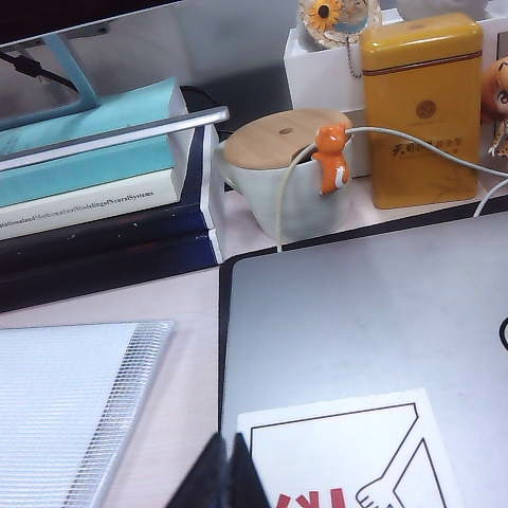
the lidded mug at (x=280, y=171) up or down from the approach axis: down
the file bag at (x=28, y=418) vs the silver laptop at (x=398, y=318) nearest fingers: silver laptop
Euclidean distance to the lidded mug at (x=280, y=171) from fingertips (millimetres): 269
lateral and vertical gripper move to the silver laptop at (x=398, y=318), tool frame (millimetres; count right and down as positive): 73, 88
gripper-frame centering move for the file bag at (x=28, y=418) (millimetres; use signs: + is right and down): -144, 157
